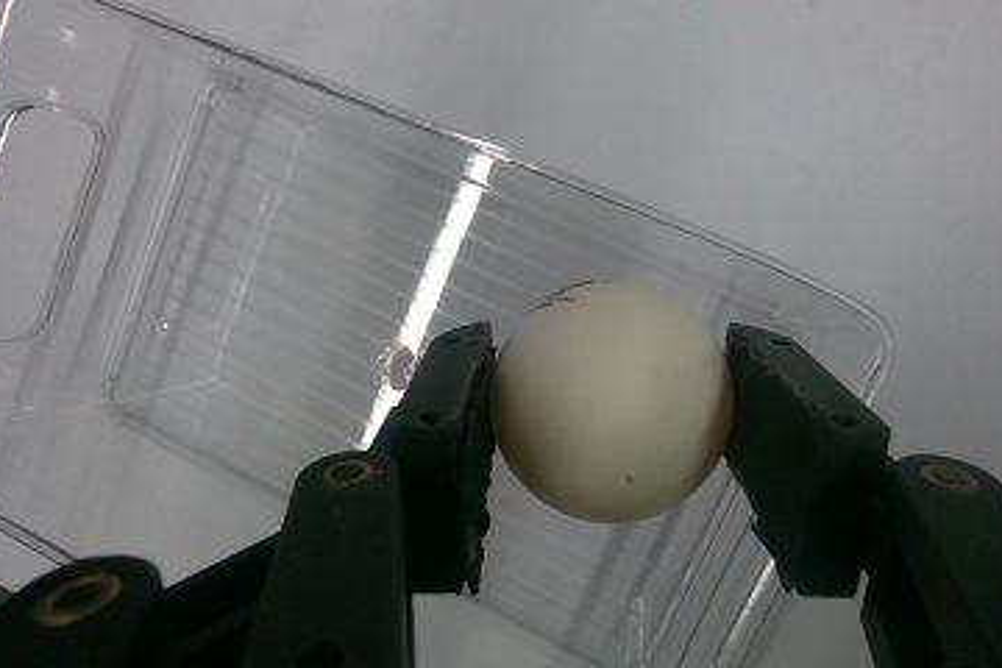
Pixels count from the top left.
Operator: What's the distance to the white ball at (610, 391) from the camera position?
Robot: around 8.0 cm
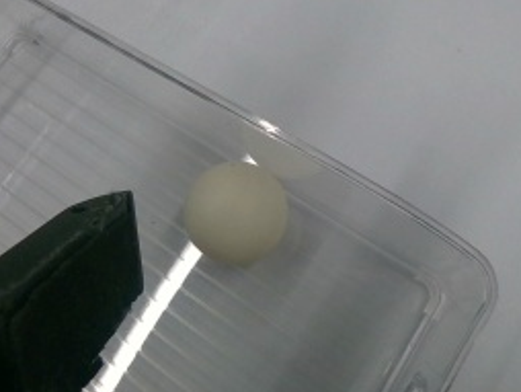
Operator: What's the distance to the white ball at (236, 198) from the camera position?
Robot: around 19.2 cm
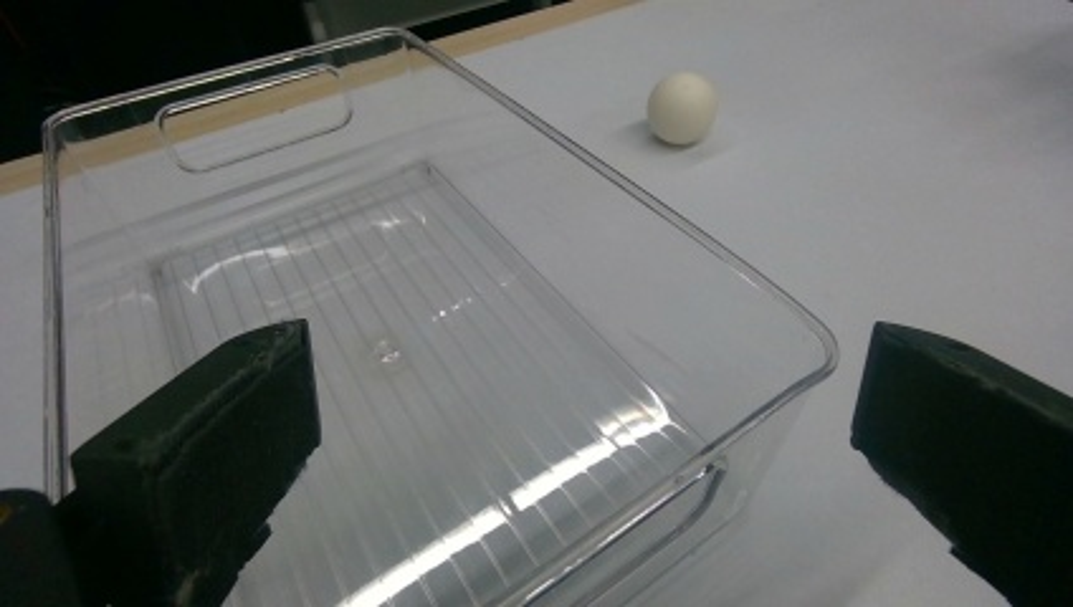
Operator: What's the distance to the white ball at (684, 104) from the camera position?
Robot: around 31.0 cm
